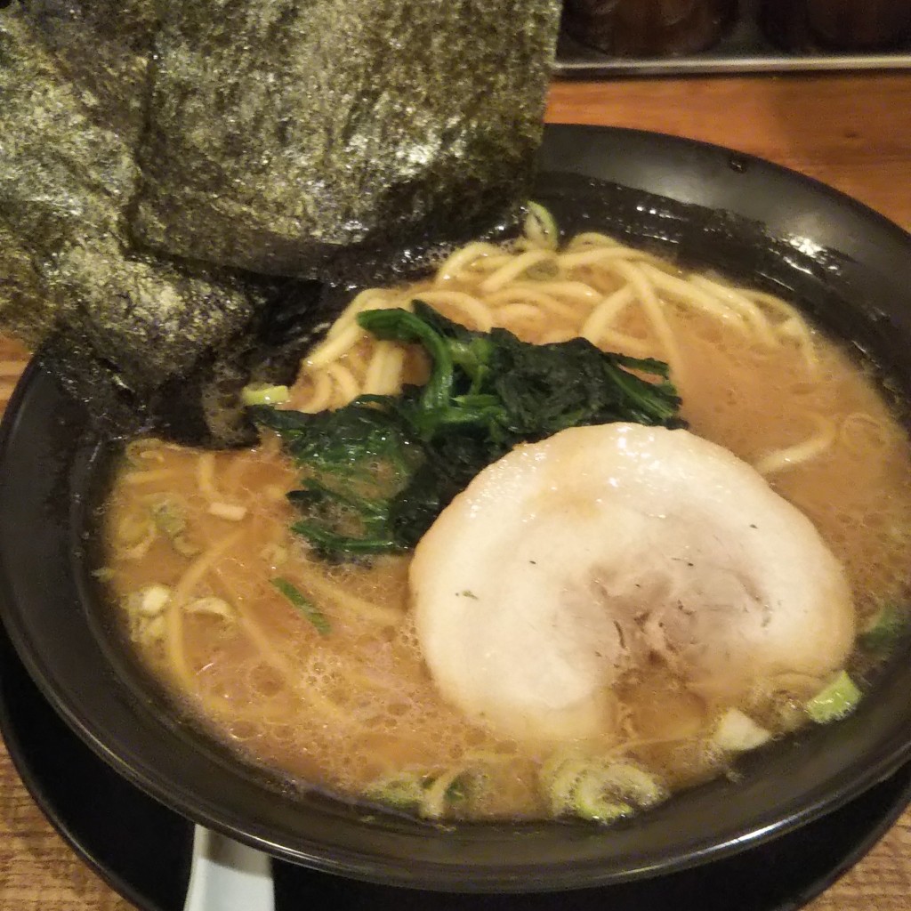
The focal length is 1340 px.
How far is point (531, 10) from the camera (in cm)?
30.1
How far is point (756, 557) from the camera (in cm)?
27.1
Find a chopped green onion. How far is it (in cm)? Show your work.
Position in the image: (600, 788)
Opposite edges: (543, 784), (665, 794)
Apparent size = sqrt((665 - 543)**2 + (794 - 784)**2) = 122 px
True size ~ 2.2 cm
Depth = focal length * true size / apparent size = 1340 * 2.2 / 122 = 24.2 cm
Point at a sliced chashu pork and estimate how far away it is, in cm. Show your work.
Position in the image: (617, 580)
Opposite edges: (414, 599), (833, 559)
Apparent size = sqrt((833 - 414)**2 + (599 - 559)**2) = 421 px
True size ~ 8.5 cm
Depth = focal length * true size / apparent size = 1340 * 8.5 / 421 = 27.1 cm
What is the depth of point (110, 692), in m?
0.254
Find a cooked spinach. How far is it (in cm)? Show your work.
Position in the image: (449, 424)
Opposite edges: (289, 494), (665, 363)
Apparent size = sqrt((665 - 289)**2 + (494 - 363)**2) = 398 px
True size ~ 9.0 cm
Depth = focal length * true size / apparent size = 1340 * 9.0 / 398 = 30.3 cm
